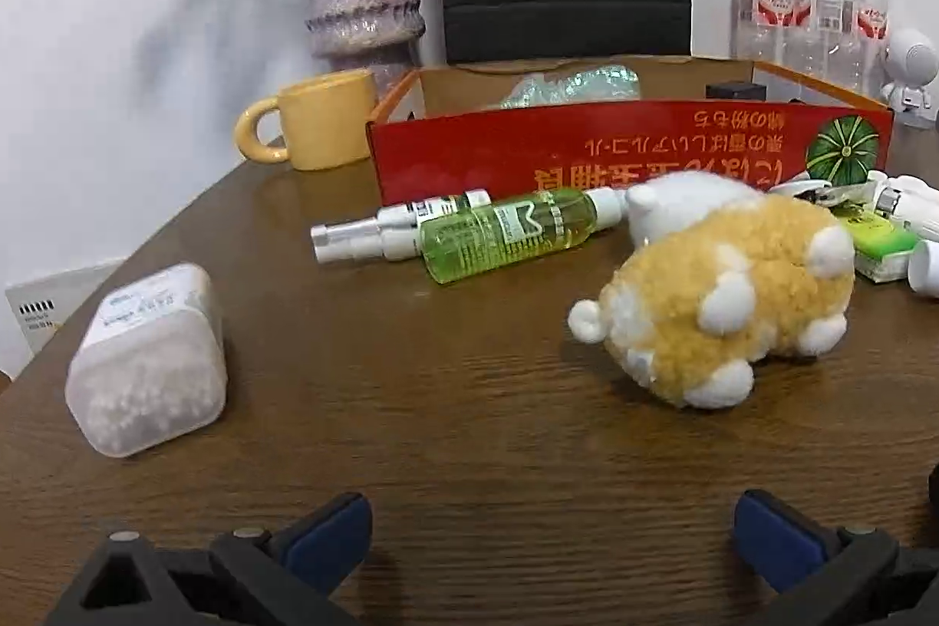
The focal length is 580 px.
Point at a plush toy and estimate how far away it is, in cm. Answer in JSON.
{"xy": [723, 300], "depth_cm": 16.9}
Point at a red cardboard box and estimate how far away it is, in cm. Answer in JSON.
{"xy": [630, 146], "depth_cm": 30.6}
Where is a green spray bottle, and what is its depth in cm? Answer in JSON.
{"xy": [512, 231], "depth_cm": 27.0}
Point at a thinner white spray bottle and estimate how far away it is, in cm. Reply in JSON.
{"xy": [393, 227], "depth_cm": 28.1}
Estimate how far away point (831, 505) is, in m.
0.157
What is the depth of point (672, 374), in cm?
17.9
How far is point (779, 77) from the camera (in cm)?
44.4
